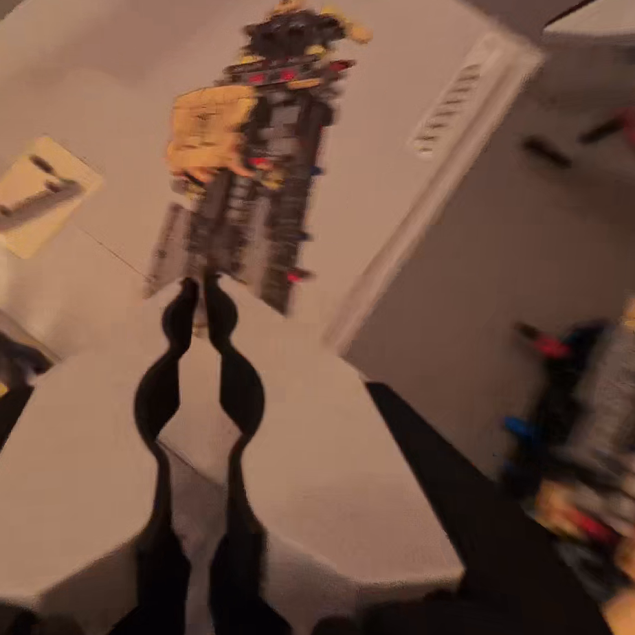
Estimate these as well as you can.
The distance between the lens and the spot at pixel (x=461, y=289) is 25.1 cm.
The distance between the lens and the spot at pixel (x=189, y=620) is 18.6 cm.
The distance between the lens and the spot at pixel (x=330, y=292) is 22.9 cm.
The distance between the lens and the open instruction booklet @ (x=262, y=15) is 25.2 cm.
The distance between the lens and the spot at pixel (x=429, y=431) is 9.1 cm.
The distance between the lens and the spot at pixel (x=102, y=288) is 19.9 cm.
